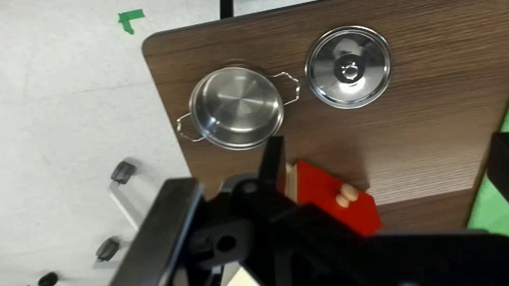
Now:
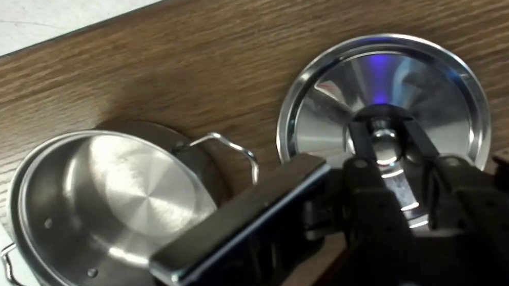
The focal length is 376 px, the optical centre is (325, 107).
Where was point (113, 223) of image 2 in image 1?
[220, 110]
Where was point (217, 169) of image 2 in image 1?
[275, 88]
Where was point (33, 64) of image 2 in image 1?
[198, 35]
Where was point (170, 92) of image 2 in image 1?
[260, 52]
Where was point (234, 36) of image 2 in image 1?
[292, 32]
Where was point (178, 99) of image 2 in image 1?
[263, 56]
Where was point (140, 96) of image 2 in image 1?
[246, 53]
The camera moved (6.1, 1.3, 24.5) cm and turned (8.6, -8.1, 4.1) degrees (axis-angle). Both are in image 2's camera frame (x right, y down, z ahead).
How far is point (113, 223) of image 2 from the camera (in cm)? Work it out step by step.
Match in image 1: (220, 110)
Lens distortion: small
Without the rotation = (220, 110) rotated by (-8.6, 8.1, -4.1) degrees = (277, 172)
Shift in x = 277 - 113 = 164 px
Pixels from centre = 277 - 325 = -48 px
Depth = (focal length × move right - pixels from centre × move ahead) / shift = (376 × 6.1 - (-48) × 24.5) / 164 = (2293.6 - (-1176)) / 164 = 3469.6 / 164 = 21.2 cm
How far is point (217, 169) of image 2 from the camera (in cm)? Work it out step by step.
Match in image 1: (275, 88)
Lens distortion: small
Without the rotation = (275, 88) rotated by (-8.6, 8.1, -4.1) degrees = (329, 146)
Shift in x = 329 - 217 = 112 px
Pixels from centre = 329 - 325 = 4 px
Depth = (focal length × move right - pixels from centre × move ahead) / shift = (376 × 6.1 - 4 × 24.5) / 112 = (2293.6 - 98) / 112 = 2195.6 / 112 = 19.6 cm
